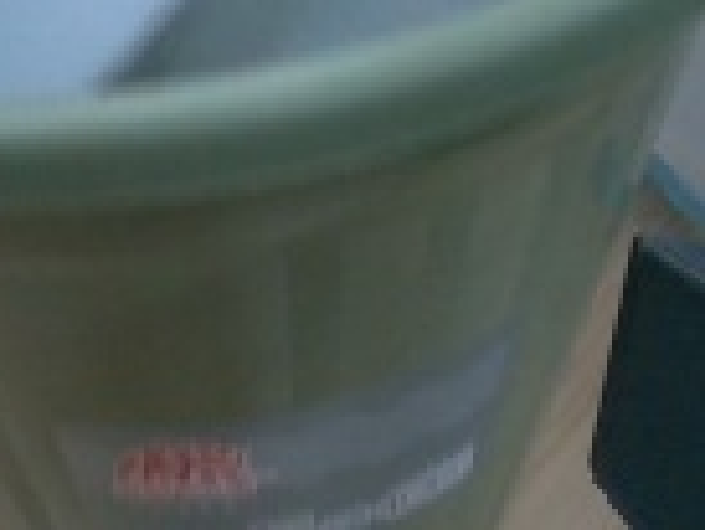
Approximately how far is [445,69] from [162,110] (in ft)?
0.10

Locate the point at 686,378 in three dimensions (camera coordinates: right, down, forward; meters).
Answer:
(0.027, 0.010, 0.101)

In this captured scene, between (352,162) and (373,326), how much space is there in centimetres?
4.5

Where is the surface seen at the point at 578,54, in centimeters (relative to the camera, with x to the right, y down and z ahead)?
(2.5, -2.4, 13.7)

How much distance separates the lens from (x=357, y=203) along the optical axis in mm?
147

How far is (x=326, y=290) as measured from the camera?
0.16 m

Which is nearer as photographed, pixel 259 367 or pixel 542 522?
pixel 259 367

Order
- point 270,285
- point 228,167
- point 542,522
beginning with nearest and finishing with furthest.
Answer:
point 228,167 < point 270,285 < point 542,522

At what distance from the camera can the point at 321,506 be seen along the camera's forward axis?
20.9 cm

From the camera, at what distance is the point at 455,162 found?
150 millimetres

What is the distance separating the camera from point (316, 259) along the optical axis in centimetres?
15.2

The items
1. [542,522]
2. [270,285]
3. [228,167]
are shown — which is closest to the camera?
[228,167]

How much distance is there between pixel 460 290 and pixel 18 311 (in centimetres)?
6.5

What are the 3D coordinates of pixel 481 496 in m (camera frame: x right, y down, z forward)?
(0.027, 0.051, 0.251)

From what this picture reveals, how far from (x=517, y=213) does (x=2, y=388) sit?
0.08 m

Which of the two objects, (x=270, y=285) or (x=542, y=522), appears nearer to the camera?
(x=270, y=285)

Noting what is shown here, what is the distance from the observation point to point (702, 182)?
0.32 meters

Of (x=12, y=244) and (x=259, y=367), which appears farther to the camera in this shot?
(x=259, y=367)

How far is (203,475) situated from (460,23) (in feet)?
0.31

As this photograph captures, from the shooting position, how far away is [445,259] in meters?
0.17

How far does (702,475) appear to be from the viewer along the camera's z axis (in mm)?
99

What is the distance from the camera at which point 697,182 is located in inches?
12.50

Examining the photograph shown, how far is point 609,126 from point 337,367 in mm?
52
